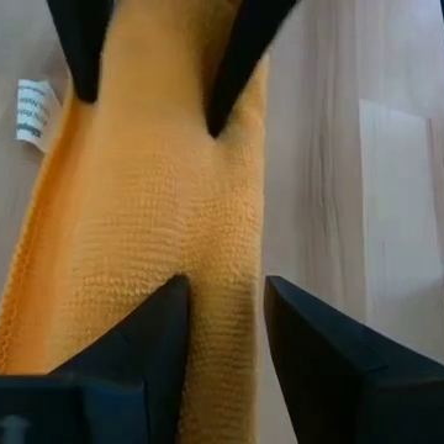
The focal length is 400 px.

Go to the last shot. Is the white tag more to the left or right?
left
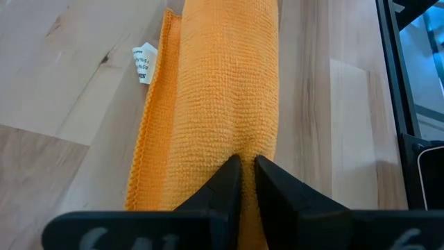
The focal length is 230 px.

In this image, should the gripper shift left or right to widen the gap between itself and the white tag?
right
